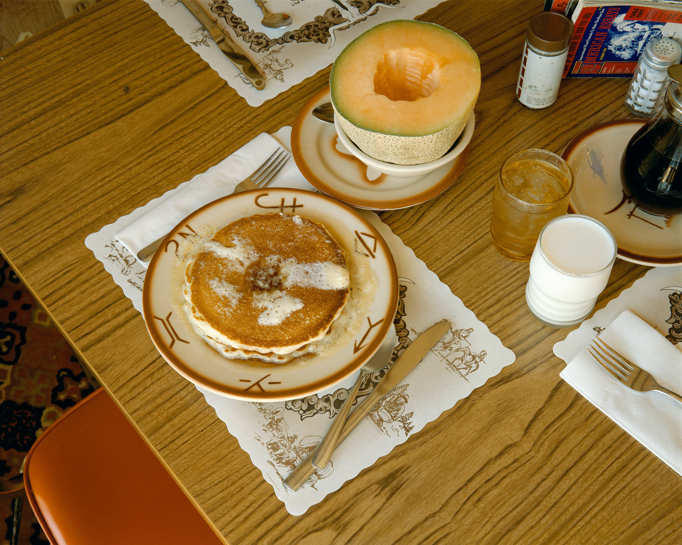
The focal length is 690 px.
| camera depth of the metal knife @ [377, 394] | 62.2 centimeters |
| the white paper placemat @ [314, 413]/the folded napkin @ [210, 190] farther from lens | The folded napkin |
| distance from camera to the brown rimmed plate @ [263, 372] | 60.3 centimeters |
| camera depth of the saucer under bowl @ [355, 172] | 73.9 centimeters |
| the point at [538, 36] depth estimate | 70.4 centimeters |
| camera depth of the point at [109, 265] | 71.2 centimeters |
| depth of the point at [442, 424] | 61.7 centimeters |
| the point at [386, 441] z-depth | 61.2 centimeters |
